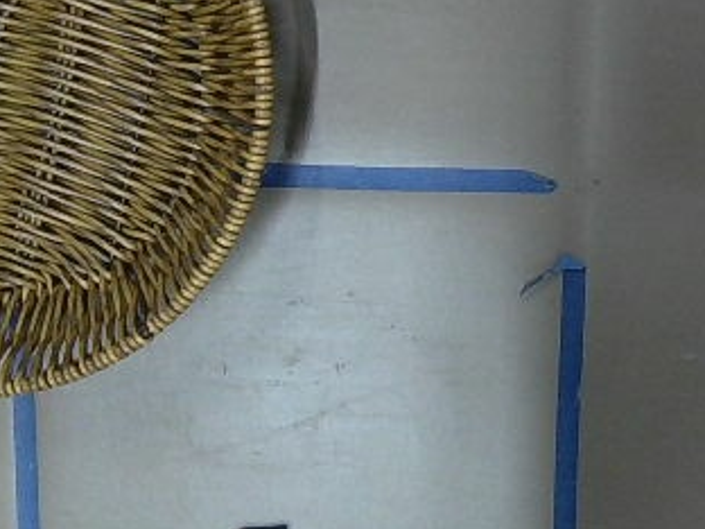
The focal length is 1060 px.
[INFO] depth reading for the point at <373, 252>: 45 centimeters.
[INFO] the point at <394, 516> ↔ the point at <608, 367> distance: 11 centimeters.
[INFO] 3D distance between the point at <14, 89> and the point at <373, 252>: 16 centimeters.
